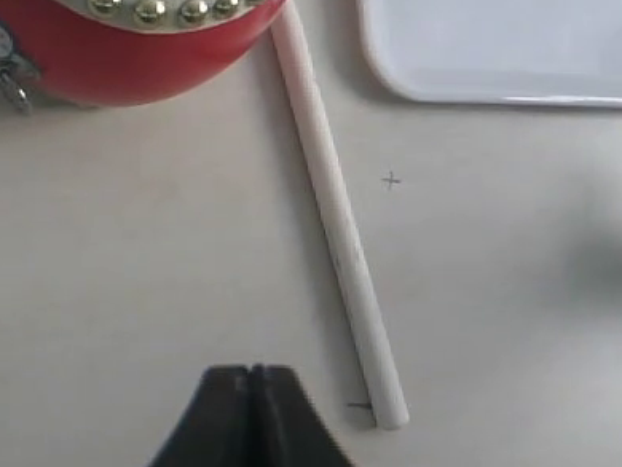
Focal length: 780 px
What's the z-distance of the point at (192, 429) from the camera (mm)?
approx. 94 millimeters
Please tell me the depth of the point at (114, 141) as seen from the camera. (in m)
approx. 0.321 meters
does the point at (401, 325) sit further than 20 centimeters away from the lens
yes
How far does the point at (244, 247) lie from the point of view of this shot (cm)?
approx. 34.1 centimeters
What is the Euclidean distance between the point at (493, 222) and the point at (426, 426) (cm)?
approx. 10.7 centimeters
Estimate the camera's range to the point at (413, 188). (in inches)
approx. 15.1 inches
